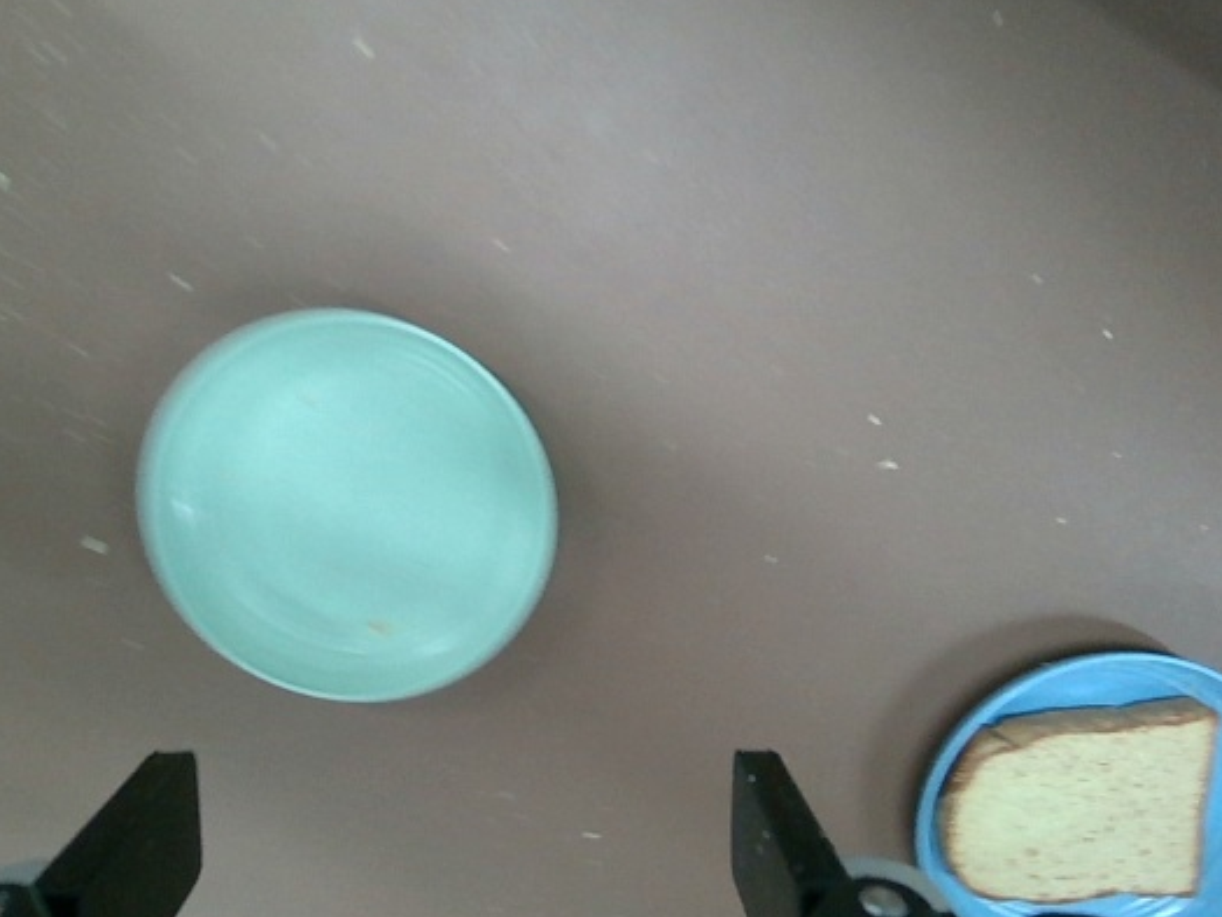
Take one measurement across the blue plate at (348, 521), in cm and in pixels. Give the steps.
Real size ≈ 20.0 cm
Edge pixels: (261, 677), (432, 335)
Size in the image = √((432 − 261)² + (677 − 335)²) = 382 px
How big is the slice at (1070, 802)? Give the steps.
Real size ≈ 13.8 cm
Edge pixels: (940, 810), (1205, 795)
Size in the image = √((1205 − 940)² + (810 − 795)²) = 265 px
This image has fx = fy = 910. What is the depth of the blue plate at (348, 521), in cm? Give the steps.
Distance from the camera = focal length × real size ÷ size in the image = 910 × 20.0 ÷ 382 = 47.6 cm
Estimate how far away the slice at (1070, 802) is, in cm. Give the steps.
Distance from the camera = focal length × real size ÷ size in the image = 910 × 13.8 ÷ 265 = 47.4 cm
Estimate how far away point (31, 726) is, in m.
0.496
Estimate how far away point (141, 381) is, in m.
0.449
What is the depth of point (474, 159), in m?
0.424
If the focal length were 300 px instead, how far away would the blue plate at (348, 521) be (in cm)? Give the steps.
Distance from the camera = focal length × real size ÷ size in the image = 300 × 20.0 ÷ 382 = 15.7 cm
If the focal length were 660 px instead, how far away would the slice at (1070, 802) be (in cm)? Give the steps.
Distance from the camera = focal length × real size ÷ size in the image = 660 × 13.8 ÷ 265 = 34.4 cm
